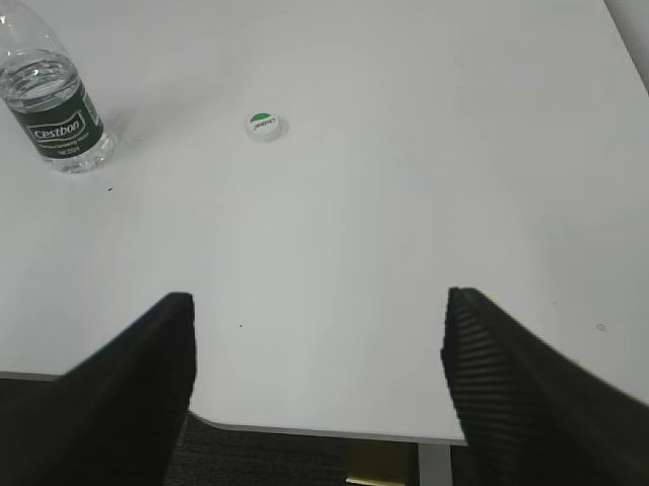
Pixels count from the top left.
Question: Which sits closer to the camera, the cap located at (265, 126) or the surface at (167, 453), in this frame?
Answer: the surface at (167, 453)

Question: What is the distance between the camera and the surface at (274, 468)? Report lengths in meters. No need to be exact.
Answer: approximately 0.94 m

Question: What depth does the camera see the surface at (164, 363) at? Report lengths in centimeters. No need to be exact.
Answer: approximately 10 cm

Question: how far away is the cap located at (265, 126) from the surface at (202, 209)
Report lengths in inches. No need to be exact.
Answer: approximately 4 in

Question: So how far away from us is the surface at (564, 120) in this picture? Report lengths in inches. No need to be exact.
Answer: approximately 20 in

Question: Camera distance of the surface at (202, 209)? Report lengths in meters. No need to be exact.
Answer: approximately 0.43 m

